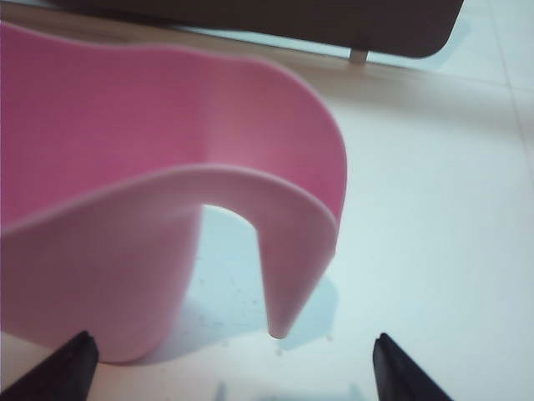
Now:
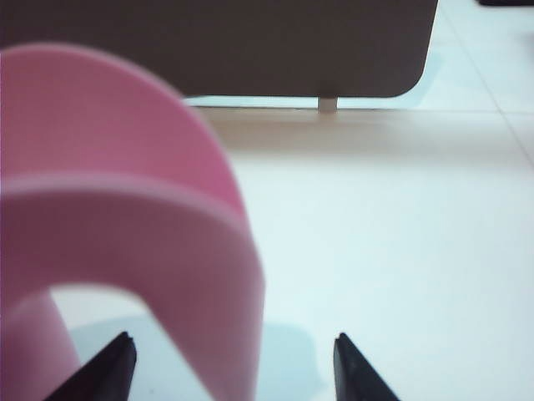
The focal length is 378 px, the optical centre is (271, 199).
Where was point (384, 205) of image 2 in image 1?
[392, 151]
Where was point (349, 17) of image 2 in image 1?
out of view
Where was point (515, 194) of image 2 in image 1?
[501, 157]
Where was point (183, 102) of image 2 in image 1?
[228, 35]
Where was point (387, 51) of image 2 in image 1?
[421, 15]
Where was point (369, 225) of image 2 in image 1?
[377, 165]
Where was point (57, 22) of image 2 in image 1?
out of view
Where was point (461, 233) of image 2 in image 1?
[450, 181]
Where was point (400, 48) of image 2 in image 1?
[433, 15]
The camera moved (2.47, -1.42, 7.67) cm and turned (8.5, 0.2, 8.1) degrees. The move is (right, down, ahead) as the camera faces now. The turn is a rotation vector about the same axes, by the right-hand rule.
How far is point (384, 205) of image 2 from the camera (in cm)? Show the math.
Same point in image 1: (392, 151)
Lens distortion: small
With the camera's turn undone = (392, 151) rotated by (-8.5, -0.2, -8.1) degrees = (385, 191)
Parallax in y = 191 - 205 = -14 px
Pixels from centre = 191 - 199 = -8 px
Depth = (focal length * move down - pixels from centre * move ahead) / parallax = (378 * (-1.42) - (-8) * 7.67) / (-14) = (-536.76 - (-61.36)) / (-14) = -475.4 / (-14) = 34.0 cm
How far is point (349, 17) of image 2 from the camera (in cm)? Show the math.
Same point in image 1: out of view, so can't triangulate
Estimated depth: about 38.9 cm
